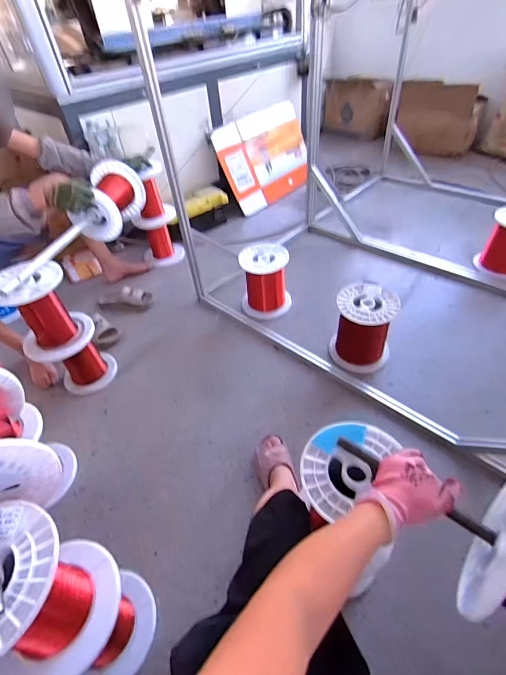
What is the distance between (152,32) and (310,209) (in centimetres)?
111.6

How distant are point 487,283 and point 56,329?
5.244ft

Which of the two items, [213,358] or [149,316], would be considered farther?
[149,316]

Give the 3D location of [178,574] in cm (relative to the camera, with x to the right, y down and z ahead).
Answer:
(-17.9, 56.5, 82.9)

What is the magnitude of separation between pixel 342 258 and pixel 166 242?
88.5cm

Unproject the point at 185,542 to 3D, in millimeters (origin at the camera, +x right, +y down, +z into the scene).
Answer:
(-172, 519, 880)

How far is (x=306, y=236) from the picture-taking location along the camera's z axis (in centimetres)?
187.6

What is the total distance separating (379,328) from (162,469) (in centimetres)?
79.8

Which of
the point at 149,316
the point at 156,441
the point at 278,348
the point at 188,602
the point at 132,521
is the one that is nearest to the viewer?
the point at 188,602

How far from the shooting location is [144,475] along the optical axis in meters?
1.008

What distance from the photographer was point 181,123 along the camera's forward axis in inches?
71.82

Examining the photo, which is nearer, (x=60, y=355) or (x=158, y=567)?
(x=158, y=567)

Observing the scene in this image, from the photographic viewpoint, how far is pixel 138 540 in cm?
88.9

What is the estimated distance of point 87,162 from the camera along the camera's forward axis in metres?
1.410

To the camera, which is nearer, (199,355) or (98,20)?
(199,355)

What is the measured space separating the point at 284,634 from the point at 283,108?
2.423 meters

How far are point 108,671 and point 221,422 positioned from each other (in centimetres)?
60.1

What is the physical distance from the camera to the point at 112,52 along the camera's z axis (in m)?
1.522

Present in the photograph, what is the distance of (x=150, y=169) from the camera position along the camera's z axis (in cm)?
151.3

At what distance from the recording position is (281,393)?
3.714ft

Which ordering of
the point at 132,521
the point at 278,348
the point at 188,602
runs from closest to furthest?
the point at 188,602
the point at 132,521
the point at 278,348

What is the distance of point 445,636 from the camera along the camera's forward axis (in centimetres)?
71.5

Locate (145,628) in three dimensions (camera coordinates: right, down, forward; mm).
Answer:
(-233, 630, 750)
